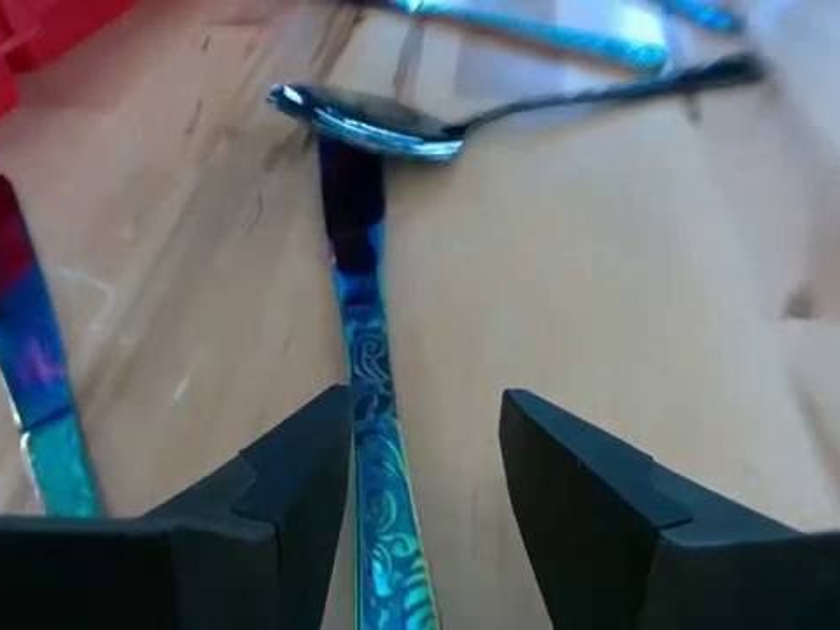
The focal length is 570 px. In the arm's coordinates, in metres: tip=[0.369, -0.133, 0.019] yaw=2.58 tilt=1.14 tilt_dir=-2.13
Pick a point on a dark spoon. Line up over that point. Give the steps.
Dark spoon: at (368, 121)
Going straight down, the gripper lands at: (421, 463)
Gap right in the image ≈ -0.011 m
Gap up in the image ≈ 0.103 m
Image right, in the arm's axes = (cos(yaw), sin(yaw)) = (cos(2.58), sin(2.58)) = (-0.846, 0.533)
Image up, in the arm's axes = (-sin(yaw), cos(yaw)) = (-0.533, -0.846)
Move = gap right × image right + gap up × image up = -0.011 × (-0.846, 0.533) + 0.103 × (-0.533, -0.846) = (-0.046, -0.093) m
Goal = tip + move = (0.369, -0.133) + (-0.046, -0.093) = (0.323, -0.226) m
Length of the move = √((-0.046)² + (-0.093)²) = 0.104 m
Already lined up (within 0.02 m)? 0.104 ≥ 0.02, so no
